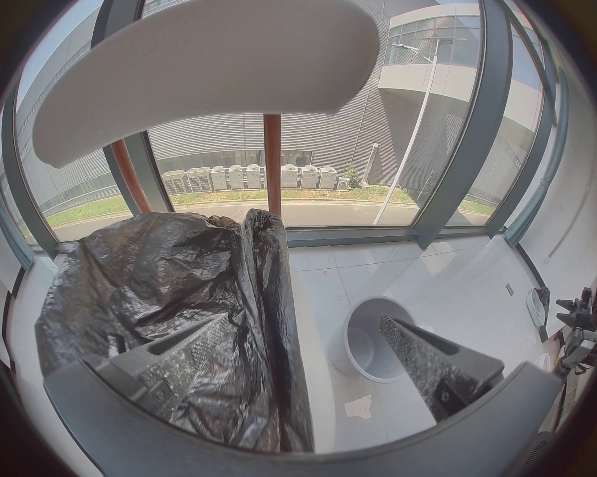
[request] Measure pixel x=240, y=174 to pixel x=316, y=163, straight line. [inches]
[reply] Approximately 12.3 in.
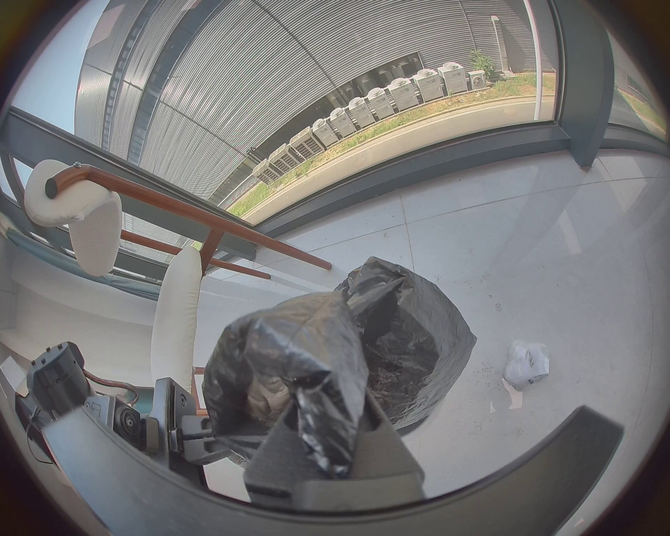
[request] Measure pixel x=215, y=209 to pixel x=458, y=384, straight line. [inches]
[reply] Approximately 44.6 in.
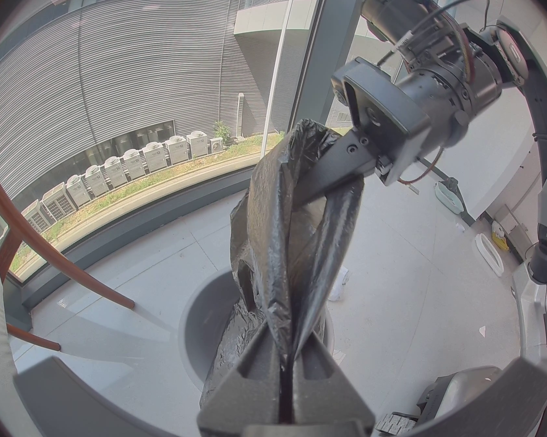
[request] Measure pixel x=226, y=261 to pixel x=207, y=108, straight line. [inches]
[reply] Approximately 21.1 in.
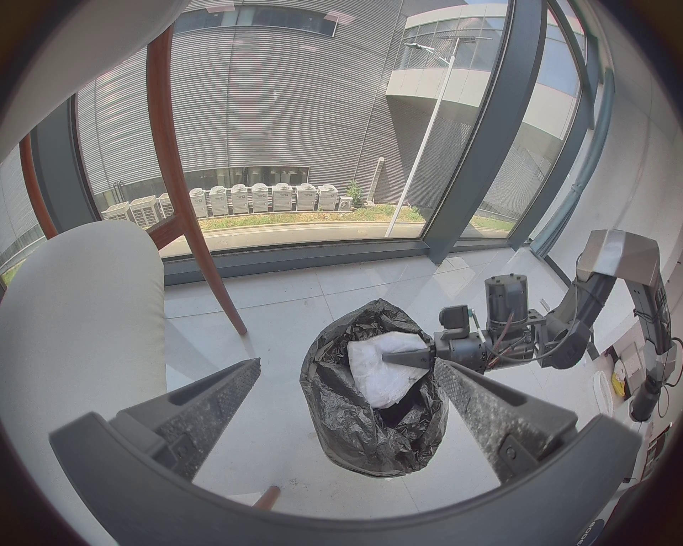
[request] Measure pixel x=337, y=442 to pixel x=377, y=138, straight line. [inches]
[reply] Approximately 30.3 in.
